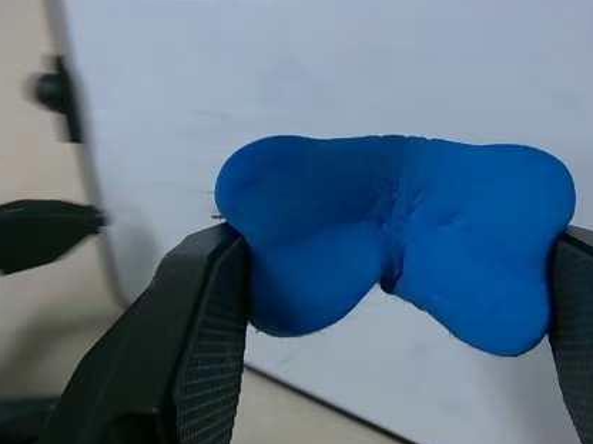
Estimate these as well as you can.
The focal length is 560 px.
<question>closer to camera: the surface at x=29, y=251 or the eraser at x=395, y=228?</question>
<answer>the eraser at x=395, y=228</answer>
<question>closer to camera: the surface at x=314, y=255 or the surface at x=205, y=363?</question>
<answer>the surface at x=205, y=363</answer>
<question>closer to camera: the surface at x=215, y=285 or the surface at x=550, y=9?</question>
<answer>the surface at x=215, y=285</answer>
<question>The surface at x=224, y=365 — depth?</question>
<answer>around 80 millimeters</answer>
<question>Estimate the true distance between the surface at x=215, y=285 and the eraser at x=395, y=228.</question>
<answer>around 33 millimeters</answer>
<question>Measure how far the surface at x=314, y=255 and the surface at x=168, y=281 are from each other.</question>
<answer>around 26 millimeters</answer>
<question>Where along the depth axis is the surface at x=168, y=281, counting from the camera?</question>
<answer>around 77 millimeters</answer>
<question>I'd like to know the distance between the surface at x=205, y=363 and the surface at x=550, y=9.</question>
<answer>around 103 millimeters</answer>
